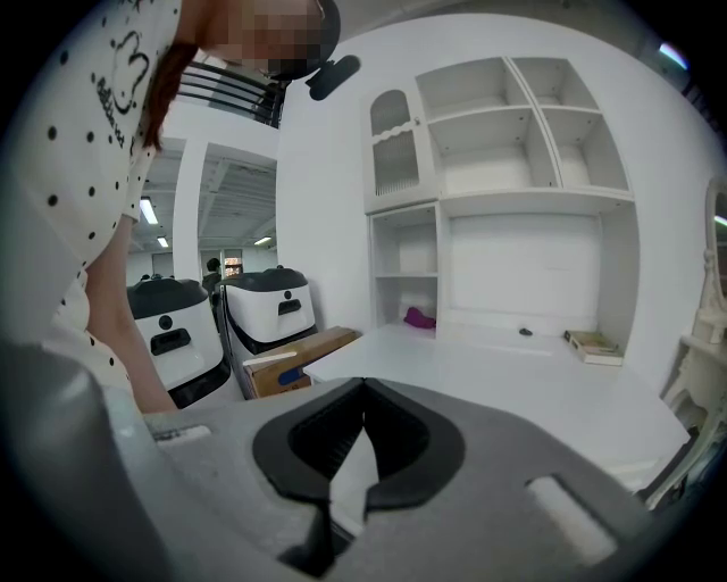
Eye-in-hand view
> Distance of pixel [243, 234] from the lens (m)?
The camera is 4.495m from pixel [243, 234].
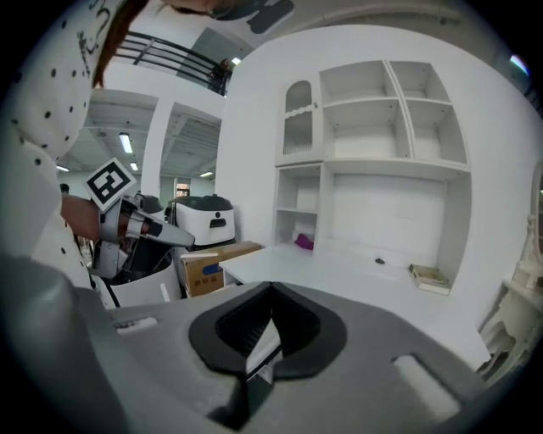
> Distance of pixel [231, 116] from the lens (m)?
The camera is 1.485m from pixel [231, 116].
